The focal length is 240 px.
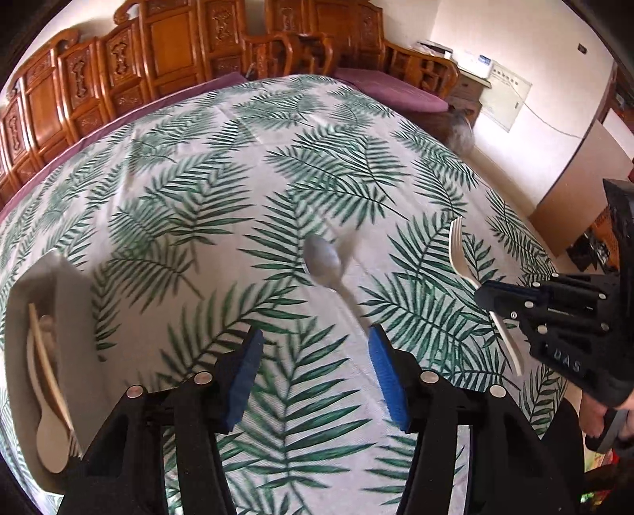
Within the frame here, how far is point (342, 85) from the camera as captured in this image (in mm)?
476

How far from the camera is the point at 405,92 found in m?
0.769

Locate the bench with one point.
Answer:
(175,49)

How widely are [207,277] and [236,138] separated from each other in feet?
0.737

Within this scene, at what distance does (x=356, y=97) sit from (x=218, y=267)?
1.549ft

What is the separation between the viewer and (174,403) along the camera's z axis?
6.1 centimetres

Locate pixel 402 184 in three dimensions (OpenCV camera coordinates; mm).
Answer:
(104, -103, 270)

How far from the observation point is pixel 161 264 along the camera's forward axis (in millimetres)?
188

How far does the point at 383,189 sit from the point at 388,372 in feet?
0.726

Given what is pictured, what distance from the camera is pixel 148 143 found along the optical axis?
11.71 inches

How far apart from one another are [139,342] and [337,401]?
157 mm

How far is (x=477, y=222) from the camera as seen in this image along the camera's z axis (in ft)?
0.831

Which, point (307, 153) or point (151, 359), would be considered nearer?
point (151, 359)

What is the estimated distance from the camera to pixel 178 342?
6.14 inches

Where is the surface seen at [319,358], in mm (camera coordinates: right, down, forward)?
(2, 61, 162)

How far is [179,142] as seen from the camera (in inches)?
11.52

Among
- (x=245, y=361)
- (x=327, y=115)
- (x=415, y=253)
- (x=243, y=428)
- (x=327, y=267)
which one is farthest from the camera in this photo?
(x=327, y=115)

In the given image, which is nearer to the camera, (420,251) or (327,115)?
(420,251)
